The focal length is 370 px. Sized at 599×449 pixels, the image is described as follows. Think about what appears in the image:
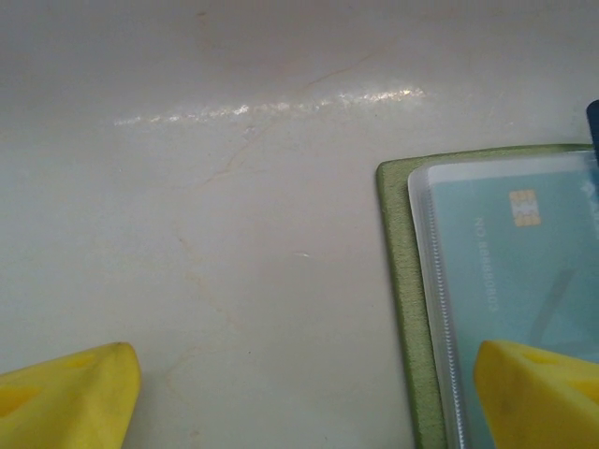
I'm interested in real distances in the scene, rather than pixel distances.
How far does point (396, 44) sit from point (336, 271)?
0.083 m

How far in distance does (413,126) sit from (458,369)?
77 mm

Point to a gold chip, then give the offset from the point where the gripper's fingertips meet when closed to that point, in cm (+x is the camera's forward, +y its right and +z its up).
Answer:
(525,208), offset (1.7, 6.7, 4.0)

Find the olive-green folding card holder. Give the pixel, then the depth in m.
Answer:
(398, 281), 0.111 m

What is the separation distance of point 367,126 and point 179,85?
0.064 meters

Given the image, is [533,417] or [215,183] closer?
[533,417]

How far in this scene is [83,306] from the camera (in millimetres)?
106

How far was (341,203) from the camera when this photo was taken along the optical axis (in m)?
0.117

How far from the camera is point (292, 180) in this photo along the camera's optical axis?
0.118 metres

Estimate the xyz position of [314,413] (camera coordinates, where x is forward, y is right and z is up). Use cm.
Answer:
(10.6, 0.4, -5.5)

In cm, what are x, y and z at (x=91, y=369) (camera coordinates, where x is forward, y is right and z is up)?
(7.7, -4.4, -3.1)

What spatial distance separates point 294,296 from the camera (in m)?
0.111

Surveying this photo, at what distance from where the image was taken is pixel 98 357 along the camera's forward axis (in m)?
0.082

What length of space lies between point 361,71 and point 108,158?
0.088m

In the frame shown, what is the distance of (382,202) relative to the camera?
0.117 metres

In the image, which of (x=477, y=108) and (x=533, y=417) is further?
(x=477, y=108)

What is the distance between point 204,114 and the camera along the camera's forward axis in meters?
0.120

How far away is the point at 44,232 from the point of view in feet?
0.359
